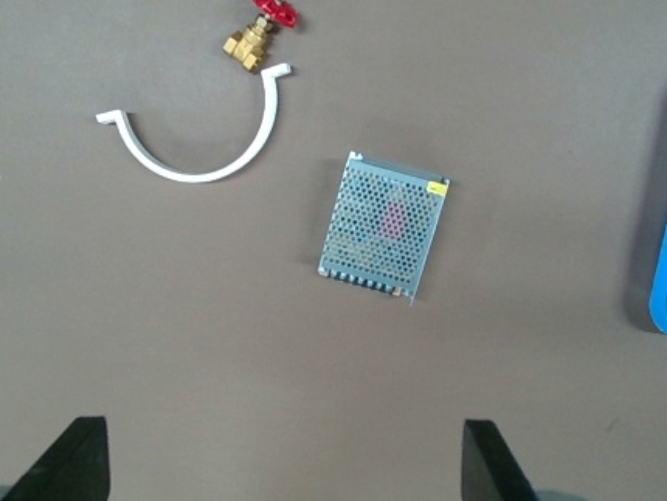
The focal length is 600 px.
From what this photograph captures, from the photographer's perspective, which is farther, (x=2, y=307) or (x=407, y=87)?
(x=2, y=307)

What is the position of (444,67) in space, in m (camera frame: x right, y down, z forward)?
(0.109, -0.180, 0.586)

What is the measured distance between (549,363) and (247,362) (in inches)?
12.70

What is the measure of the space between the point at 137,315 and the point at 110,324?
0.105 feet

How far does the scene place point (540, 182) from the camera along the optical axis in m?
0.605

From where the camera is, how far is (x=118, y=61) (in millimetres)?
596

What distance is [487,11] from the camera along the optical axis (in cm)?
57.3

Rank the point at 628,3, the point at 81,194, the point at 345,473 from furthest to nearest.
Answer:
the point at 345,473 → the point at 81,194 → the point at 628,3

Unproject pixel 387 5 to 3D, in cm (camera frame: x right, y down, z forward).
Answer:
(5.2, -23.9, 57.6)

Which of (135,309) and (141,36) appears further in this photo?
(135,309)

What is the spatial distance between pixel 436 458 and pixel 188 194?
0.392 metres

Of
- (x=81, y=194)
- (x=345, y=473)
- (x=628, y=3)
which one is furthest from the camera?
(x=345, y=473)

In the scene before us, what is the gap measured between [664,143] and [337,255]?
342 millimetres

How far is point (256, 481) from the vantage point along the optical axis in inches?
26.99

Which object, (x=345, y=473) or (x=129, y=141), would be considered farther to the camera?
(x=345, y=473)

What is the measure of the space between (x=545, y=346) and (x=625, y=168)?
0.656 ft

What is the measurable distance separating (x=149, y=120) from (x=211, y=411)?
1.059 feet

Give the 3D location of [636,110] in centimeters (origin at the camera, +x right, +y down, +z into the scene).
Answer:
(29.8, -13.7, 58.8)

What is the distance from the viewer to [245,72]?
59.4cm

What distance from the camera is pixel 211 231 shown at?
62.9cm

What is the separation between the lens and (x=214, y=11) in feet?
1.913

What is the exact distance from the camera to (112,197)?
626 millimetres

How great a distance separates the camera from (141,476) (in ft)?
2.267
